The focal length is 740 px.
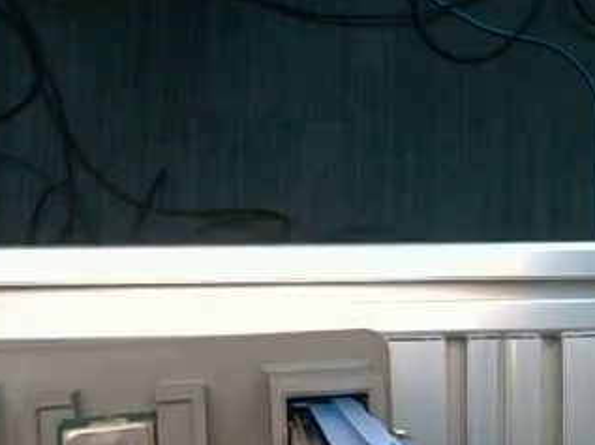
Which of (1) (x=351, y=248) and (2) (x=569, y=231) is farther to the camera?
(2) (x=569, y=231)

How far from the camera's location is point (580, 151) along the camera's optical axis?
1166 millimetres

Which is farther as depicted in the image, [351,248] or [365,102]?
[365,102]

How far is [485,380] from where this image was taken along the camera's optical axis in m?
0.293

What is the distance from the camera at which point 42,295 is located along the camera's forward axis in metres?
0.289

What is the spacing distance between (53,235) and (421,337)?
0.926 meters

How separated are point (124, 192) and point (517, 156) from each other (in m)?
0.605

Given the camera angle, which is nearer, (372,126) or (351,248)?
(351,248)

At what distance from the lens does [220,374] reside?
0.278 metres

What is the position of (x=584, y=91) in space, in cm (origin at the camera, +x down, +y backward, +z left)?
(-20.8, -117.5, -45.6)

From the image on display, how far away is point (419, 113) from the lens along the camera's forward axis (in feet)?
3.811

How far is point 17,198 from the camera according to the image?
1128mm

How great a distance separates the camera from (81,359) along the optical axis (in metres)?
0.277

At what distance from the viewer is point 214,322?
29.0cm

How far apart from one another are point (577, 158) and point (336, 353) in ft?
3.251

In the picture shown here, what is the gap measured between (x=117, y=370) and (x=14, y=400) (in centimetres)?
3.8

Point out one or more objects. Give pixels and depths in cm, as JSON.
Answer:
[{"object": "grey tray", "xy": [214, 378], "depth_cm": 27.8}]

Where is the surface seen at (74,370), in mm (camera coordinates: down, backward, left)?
(55, -276, 83)
